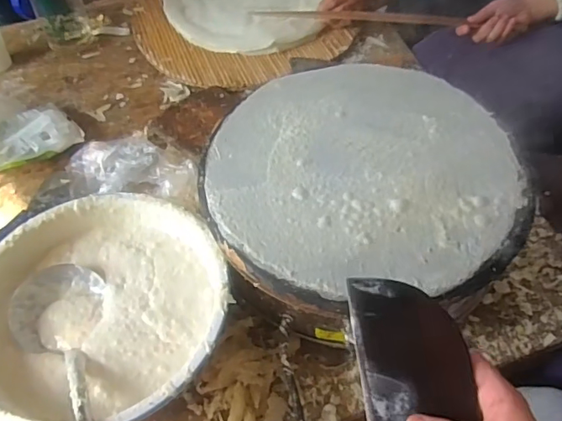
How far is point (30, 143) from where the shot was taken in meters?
0.80

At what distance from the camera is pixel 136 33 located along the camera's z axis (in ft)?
3.30

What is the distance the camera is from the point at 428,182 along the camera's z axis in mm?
579

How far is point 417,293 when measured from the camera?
1.213ft

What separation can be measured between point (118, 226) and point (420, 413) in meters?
0.45

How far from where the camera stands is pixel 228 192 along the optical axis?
0.59m

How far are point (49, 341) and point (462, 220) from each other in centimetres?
47.3

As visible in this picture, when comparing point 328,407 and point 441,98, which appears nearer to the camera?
point 328,407

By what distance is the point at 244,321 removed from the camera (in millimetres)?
635

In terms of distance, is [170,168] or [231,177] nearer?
[231,177]

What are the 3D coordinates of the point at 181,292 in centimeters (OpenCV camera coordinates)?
(-11.8, 9.7, 60.4)

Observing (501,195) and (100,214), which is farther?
(100,214)

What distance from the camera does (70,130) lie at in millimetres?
827

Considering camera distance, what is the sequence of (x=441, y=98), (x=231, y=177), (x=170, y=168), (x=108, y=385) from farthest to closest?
1. (x=170, y=168)
2. (x=441, y=98)
3. (x=231, y=177)
4. (x=108, y=385)

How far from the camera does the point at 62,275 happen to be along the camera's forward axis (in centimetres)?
61.8

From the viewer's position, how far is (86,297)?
613 millimetres

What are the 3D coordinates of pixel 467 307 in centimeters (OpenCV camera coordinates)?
(23.1, 12.2, 64.7)

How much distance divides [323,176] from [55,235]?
34.0cm

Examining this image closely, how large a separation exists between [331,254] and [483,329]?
0.24 metres

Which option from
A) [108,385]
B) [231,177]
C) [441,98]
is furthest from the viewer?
[441,98]

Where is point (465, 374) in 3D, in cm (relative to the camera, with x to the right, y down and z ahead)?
(12.9, 11.6, 36.5)

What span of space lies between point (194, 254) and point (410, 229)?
0.854ft

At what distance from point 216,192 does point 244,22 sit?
1.682ft
